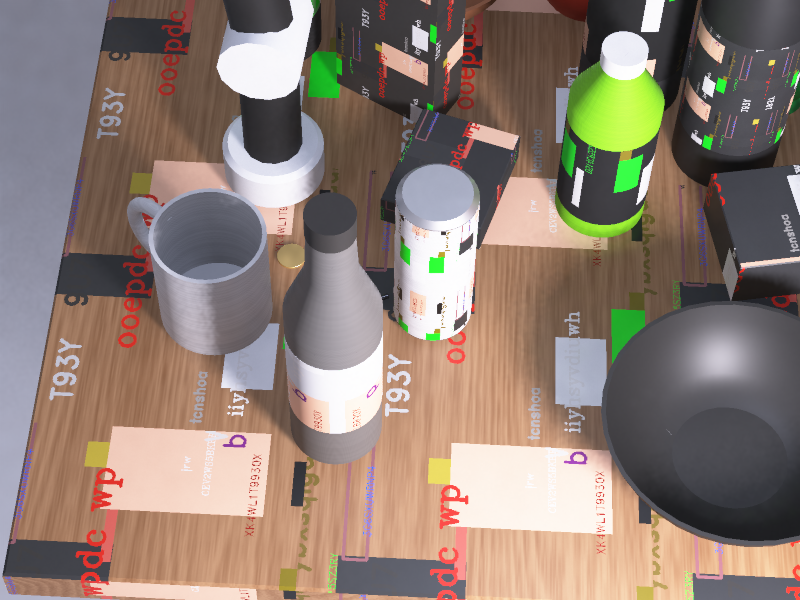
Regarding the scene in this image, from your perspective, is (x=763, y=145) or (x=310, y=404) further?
(x=763, y=145)

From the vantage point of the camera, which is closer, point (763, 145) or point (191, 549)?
point (191, 549)

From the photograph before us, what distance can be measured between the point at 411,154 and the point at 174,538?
0.328m

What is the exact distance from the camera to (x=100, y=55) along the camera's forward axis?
54.83 inches

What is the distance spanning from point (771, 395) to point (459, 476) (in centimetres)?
21.5

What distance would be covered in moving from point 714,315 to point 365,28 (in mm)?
322

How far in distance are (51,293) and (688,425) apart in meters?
1.324

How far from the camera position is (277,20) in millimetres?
1178

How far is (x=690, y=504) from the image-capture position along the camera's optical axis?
46.38 inches

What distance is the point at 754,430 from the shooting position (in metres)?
1.211

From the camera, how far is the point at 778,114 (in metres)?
1.269

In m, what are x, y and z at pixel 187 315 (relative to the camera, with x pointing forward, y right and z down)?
(1.208, -0.139, 0.010)

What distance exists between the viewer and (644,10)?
1.266m

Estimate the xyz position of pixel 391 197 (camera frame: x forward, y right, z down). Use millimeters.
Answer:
(1288, -6, -72)

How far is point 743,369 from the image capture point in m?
1.223

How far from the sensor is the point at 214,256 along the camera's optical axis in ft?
4.181

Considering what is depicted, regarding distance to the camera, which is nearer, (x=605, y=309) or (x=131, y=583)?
(x=131, y=583)
